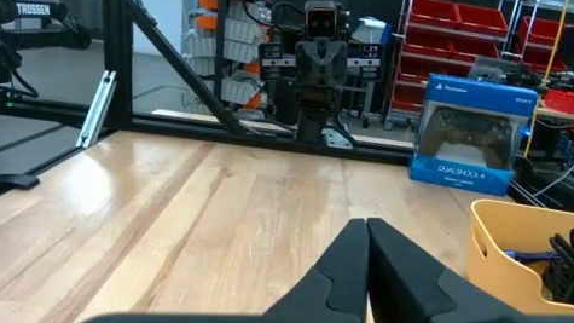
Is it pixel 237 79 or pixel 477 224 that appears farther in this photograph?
pixel 237 79

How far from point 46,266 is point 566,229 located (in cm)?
52.1

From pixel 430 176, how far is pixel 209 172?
0.375 m

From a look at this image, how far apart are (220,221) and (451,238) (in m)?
0.294

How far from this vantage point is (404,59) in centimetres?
389.9

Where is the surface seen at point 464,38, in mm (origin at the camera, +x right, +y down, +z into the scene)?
(1784, -1237, 3776)

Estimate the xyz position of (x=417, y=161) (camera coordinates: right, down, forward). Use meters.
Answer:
(0.231, 0.000, 0.671)

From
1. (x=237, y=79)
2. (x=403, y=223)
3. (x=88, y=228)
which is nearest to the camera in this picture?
(x=88, y=228)

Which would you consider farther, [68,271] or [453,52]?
[453,52]

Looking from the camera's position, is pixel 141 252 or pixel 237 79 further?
pixel 237 79

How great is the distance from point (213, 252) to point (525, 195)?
512 mm

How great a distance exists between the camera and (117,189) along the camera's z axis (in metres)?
0.534

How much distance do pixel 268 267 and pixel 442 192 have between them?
37.1 cm

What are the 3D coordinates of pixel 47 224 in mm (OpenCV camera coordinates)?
(-251, 67, 436)

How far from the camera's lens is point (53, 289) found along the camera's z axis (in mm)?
343

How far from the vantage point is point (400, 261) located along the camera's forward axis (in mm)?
75

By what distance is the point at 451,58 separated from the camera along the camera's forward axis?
12.287 feet

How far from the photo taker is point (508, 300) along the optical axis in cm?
31.2

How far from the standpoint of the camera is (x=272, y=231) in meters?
0.468

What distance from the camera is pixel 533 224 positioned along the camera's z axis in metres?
0.405

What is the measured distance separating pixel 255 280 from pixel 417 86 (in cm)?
387.1

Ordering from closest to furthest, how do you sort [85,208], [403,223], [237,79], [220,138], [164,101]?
[85,208] → [403,223] → [220,138] → [237,79] → [164,101]

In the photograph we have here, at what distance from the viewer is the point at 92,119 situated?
0.687 metres
